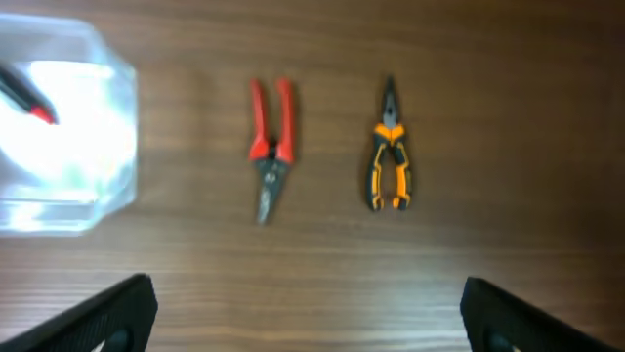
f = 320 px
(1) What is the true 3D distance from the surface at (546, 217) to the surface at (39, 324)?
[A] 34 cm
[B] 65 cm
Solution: [B]
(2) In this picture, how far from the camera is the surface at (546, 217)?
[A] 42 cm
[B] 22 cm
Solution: [A]
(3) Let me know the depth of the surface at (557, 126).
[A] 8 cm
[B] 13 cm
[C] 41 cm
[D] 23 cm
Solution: [C]
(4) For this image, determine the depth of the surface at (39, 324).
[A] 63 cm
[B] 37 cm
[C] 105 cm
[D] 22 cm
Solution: [B]
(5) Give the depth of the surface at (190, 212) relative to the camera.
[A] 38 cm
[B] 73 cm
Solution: [A]
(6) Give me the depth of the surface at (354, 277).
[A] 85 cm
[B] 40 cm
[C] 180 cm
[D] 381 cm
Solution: [B]
